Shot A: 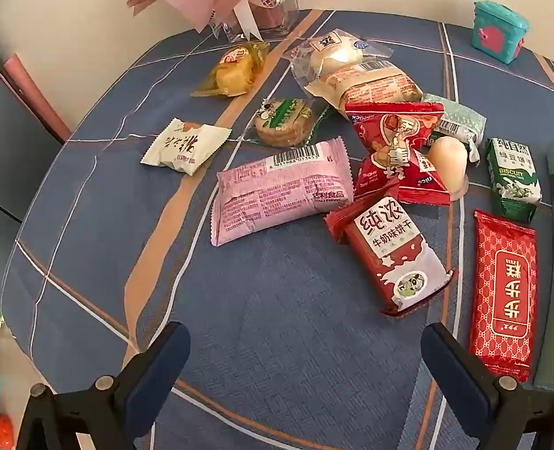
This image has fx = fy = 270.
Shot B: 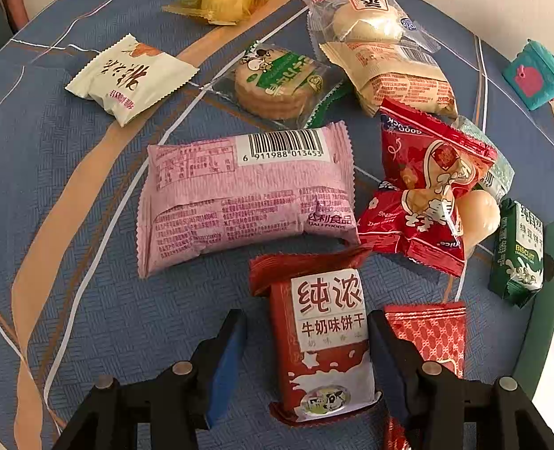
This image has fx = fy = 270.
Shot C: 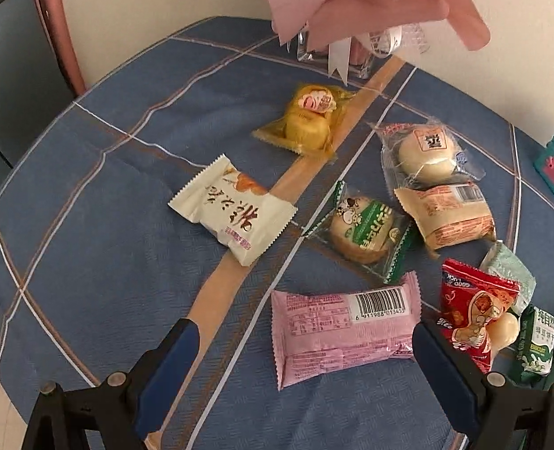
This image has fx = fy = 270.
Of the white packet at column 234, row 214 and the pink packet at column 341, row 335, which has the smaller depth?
pink packet
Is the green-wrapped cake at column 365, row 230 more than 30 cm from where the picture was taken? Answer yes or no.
No
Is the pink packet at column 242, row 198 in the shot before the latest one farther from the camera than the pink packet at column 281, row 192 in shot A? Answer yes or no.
No
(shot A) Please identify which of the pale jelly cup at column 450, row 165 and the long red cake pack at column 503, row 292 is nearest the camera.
long red cake pack
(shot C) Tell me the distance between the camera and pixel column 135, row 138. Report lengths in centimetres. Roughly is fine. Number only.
27
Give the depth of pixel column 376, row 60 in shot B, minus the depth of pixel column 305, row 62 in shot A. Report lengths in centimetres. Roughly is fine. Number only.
-11
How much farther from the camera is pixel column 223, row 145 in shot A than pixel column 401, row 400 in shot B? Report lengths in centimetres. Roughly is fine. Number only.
20
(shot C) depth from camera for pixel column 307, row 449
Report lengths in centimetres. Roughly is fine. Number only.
14
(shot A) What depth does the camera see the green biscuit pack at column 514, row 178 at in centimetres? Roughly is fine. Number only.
15
